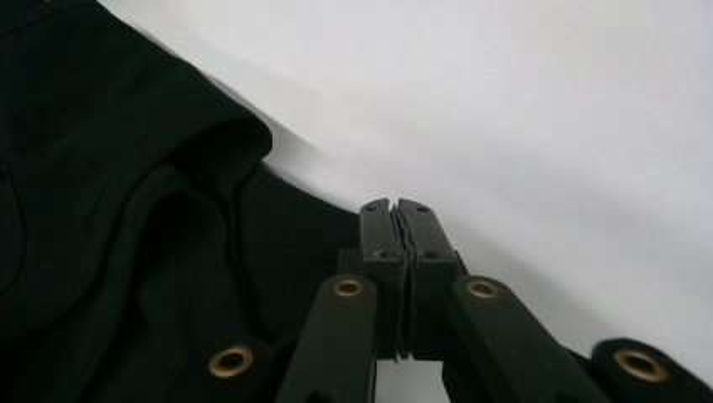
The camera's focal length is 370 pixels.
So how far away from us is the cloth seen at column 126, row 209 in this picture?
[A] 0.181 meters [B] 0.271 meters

A

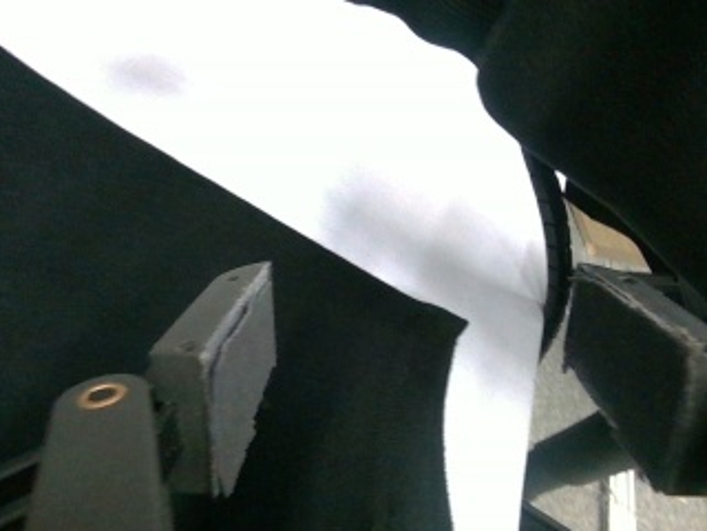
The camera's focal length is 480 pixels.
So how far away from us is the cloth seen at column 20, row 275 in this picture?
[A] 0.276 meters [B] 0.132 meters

B

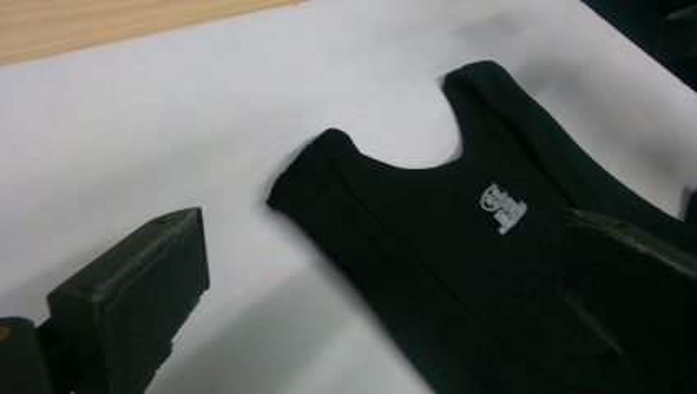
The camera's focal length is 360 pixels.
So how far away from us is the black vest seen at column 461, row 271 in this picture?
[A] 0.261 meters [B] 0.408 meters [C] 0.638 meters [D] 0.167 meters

D

